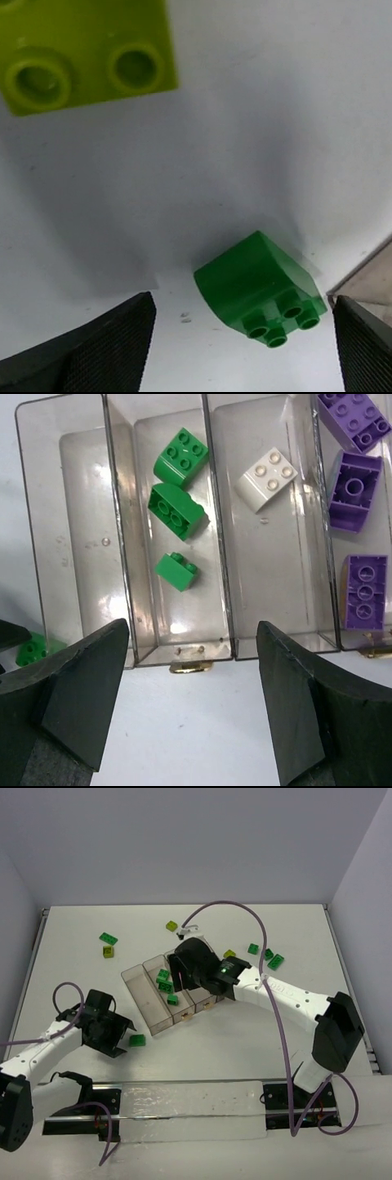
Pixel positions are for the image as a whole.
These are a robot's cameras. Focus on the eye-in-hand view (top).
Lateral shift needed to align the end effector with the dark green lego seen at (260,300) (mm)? Right by 7 millimetres
